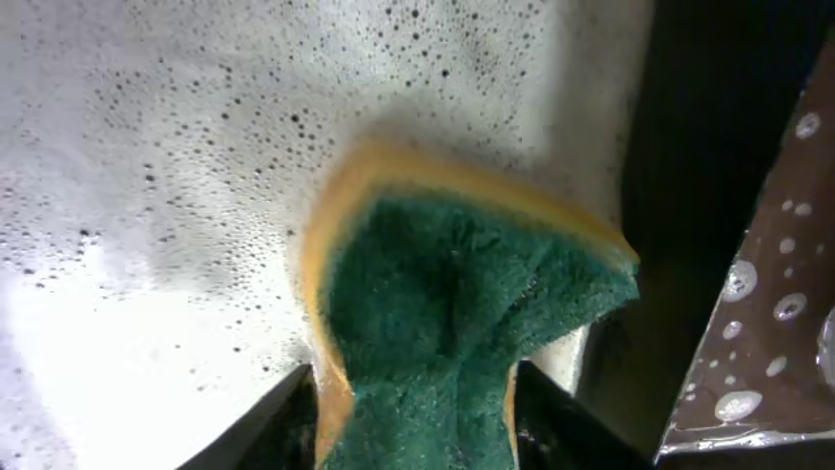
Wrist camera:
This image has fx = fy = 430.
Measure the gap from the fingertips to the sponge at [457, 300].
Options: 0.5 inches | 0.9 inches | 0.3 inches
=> 0.9 inches
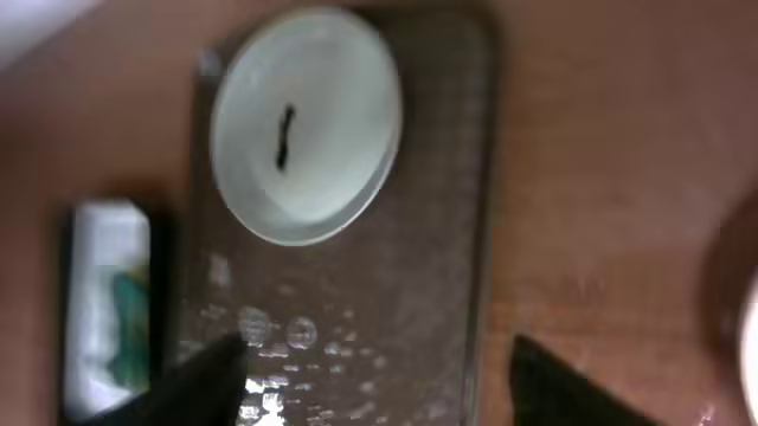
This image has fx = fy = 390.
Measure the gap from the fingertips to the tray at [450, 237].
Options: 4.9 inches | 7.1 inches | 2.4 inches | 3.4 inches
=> 7.1 inches
